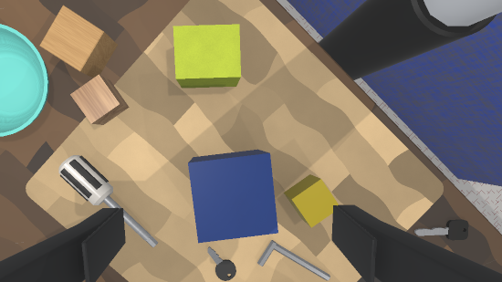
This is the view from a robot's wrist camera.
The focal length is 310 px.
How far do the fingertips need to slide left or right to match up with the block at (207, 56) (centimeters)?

1.6 cm left

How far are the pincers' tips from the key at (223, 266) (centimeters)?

17.8 cm

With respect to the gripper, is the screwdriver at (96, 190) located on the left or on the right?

left

